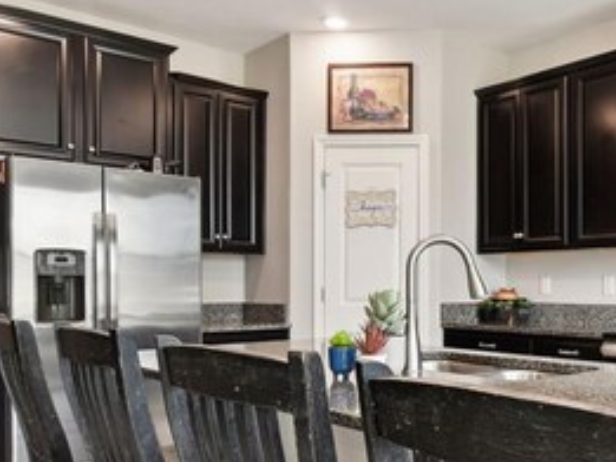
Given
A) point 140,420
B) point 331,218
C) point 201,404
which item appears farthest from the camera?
point 331,218

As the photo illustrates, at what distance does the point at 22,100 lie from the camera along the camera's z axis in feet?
14.1

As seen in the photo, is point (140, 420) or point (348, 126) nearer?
point (140, 420)

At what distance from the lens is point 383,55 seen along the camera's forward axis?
4888 millimetres

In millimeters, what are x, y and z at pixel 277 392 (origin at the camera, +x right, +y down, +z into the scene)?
(-36, 224, 1021)

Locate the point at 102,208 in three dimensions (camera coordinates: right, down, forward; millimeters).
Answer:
(-1016, -101, 4125)

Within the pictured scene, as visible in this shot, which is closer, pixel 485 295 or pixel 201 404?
pixel 201 404

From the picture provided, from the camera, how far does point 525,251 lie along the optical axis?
4400mm

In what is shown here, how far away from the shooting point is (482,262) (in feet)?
16.1

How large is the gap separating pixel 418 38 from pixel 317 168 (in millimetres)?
1083

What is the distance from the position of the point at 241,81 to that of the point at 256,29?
0.64 metres

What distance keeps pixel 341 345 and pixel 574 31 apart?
3551 mm

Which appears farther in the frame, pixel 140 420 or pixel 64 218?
pixel 64 218

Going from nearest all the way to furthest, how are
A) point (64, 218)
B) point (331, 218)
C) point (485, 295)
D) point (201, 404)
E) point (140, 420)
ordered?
point (201, 404) < point (140, 420) < point (485, 295) < point (64, 218) < point (331, 218)

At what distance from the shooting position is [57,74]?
4381 mm

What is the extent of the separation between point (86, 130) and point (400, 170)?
183 centimetres

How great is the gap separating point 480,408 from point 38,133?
4.04 metres

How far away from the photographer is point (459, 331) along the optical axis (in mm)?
4579

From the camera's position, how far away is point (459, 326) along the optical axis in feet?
15.0

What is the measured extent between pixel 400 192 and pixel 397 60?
2.88 feet

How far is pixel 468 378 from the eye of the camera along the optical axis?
187cm

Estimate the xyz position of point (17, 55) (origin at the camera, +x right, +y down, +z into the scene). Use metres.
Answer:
(-1.45, -0.90, 4.30)

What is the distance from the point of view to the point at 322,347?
2.91m
